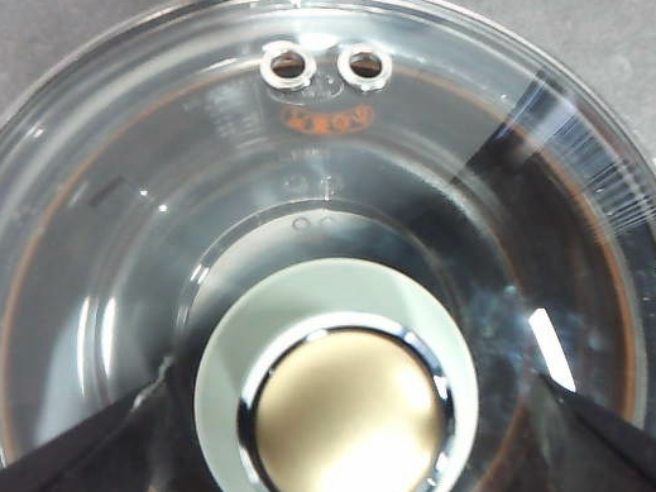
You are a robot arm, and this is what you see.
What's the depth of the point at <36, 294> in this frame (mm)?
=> ~195 mm.
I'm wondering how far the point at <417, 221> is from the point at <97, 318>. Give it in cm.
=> ~14.3 cm.
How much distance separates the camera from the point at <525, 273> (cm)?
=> ~24.6 cm.
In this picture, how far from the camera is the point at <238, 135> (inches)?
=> ~7.9 in.
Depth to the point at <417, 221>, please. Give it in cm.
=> ~26.7 cm.
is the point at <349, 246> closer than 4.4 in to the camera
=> No.
